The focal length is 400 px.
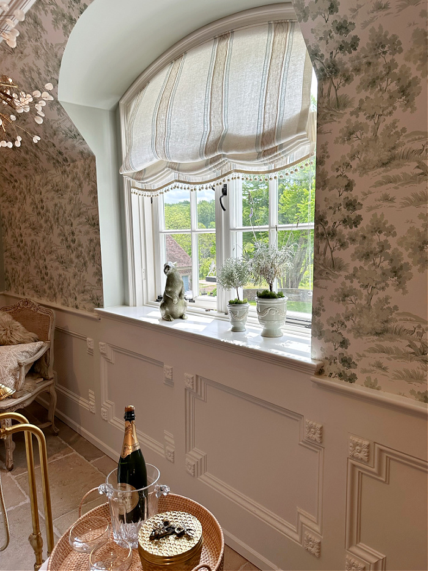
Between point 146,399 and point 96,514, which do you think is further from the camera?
point 146,399

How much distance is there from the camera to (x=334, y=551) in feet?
5.11

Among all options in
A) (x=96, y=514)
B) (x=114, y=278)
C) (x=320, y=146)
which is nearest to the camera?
(x=96, y=514)

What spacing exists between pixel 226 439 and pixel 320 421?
0.60 m

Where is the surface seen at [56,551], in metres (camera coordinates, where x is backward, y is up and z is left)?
(-1.11, -0.74, 0.44)

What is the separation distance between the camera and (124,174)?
2.62m

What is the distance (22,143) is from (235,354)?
99.7 inches

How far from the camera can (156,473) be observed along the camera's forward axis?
120cm

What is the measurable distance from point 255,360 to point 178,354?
58 cm

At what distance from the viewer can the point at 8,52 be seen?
8.31 feet

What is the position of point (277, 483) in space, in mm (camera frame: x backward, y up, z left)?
(-1776, -879, -284)

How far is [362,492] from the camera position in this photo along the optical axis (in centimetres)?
145

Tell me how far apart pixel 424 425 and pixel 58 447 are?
8.66 ft

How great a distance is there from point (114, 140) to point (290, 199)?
145 centimetres

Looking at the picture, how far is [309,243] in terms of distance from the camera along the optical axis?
197cm

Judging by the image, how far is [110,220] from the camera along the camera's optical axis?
2.82 m

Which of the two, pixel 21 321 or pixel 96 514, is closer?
pixel 96 514

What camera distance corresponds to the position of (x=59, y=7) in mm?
2047

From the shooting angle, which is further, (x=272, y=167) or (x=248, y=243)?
(x=248, y=243)

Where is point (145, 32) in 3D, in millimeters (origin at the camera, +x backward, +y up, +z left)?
(-2158, 1365, 368)

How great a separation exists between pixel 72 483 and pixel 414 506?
207 centimetres

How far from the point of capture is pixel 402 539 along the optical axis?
1360mm

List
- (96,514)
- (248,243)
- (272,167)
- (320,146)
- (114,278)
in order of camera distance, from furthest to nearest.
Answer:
(114,278)
(248,243)
(272,167)
(320,146)
(96,514)
